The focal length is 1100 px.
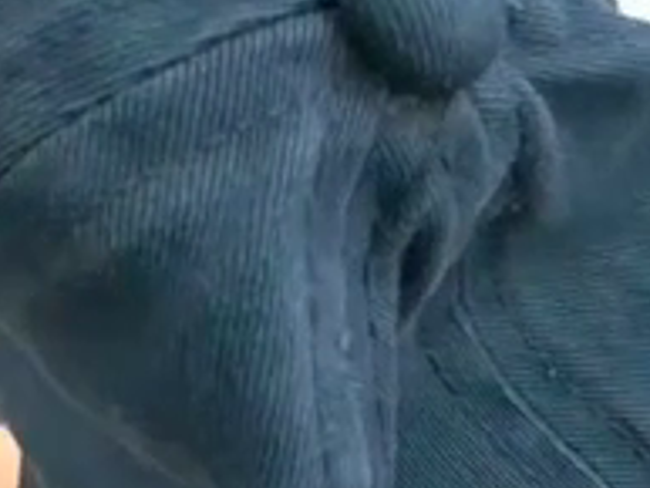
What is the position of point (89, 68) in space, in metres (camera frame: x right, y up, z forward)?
(-0.020, 0.015, 0.093)

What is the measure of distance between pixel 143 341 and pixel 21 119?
21 mm

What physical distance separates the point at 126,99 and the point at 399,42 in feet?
0.083

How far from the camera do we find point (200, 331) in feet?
0.293

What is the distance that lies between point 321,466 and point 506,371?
3.4 centimetres

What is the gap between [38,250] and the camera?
0.093 m

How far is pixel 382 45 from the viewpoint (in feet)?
0.331

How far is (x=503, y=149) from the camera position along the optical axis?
0.112 metres

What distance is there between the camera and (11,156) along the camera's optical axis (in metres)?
0.091

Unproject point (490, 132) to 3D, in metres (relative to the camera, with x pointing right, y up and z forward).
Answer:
(0.016, 0.011, 0.110)

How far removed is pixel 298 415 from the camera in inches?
3.43

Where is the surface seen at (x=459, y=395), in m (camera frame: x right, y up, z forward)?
(0.014, -0.016, 0.112)

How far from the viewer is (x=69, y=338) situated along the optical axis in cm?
9.5

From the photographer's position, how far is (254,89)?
0.096 meters

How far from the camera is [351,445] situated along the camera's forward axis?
0.088 meters
